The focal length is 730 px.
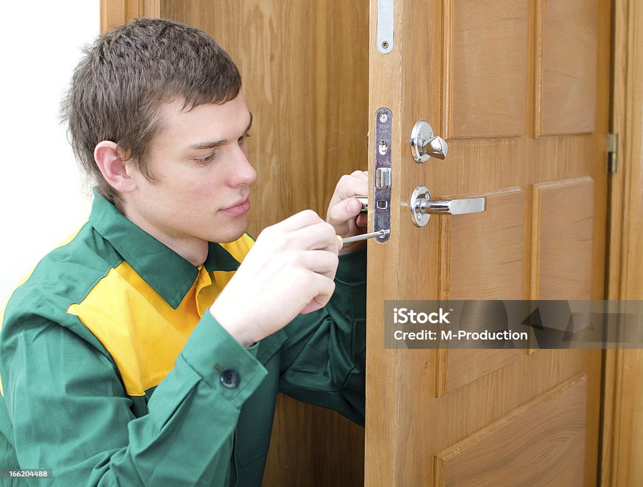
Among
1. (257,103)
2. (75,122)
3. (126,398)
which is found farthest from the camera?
(257,103)

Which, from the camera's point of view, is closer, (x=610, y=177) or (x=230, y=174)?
(x=230, y=174)

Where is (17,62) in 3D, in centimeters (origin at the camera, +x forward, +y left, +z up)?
(124, 51, 31)

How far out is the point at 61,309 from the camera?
96 cm

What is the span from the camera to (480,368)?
3.95ft

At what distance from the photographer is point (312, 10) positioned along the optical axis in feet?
5.55

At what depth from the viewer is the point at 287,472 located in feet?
5.79

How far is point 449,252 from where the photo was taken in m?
1.09

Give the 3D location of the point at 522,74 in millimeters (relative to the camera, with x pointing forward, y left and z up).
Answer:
(1268, -346, 291)

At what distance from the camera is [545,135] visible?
1368 millimetres

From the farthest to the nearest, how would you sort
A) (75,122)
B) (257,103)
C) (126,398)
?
(257,103) → (75,122) → (126,398)

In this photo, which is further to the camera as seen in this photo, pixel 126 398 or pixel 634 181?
pixel 634 181

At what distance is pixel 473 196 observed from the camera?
1.14 meters

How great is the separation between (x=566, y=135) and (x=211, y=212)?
774 mm

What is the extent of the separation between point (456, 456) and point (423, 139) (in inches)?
19.8

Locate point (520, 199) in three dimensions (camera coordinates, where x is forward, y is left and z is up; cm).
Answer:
(127, -34, 8)

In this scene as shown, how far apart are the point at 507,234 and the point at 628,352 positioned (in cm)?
70

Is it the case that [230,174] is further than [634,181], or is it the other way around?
[634,181]

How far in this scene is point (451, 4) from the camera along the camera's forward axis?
1.05 metres

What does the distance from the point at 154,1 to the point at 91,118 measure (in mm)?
329

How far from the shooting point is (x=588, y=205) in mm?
1581

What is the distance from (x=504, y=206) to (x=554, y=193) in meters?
0.22

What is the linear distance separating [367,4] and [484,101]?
2.34 ft
